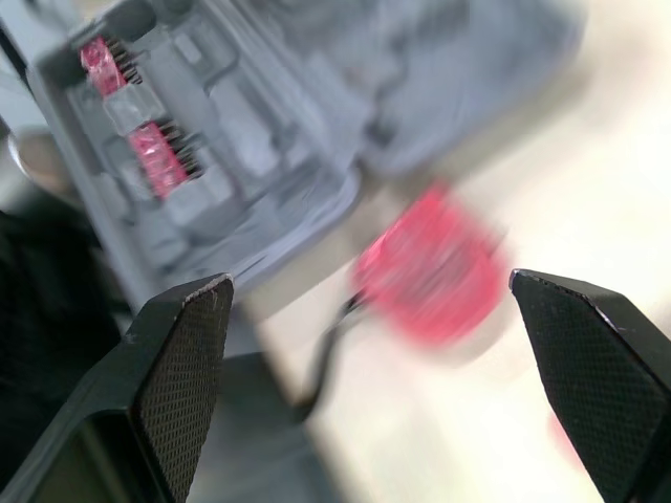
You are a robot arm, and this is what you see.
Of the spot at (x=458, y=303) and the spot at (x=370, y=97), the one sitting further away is the spot at (x=370, y=97).
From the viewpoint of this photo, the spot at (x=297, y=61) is 0.222m away.
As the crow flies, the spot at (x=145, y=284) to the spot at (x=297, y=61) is 0.140m.
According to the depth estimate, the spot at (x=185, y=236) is 0.204m from the camera.
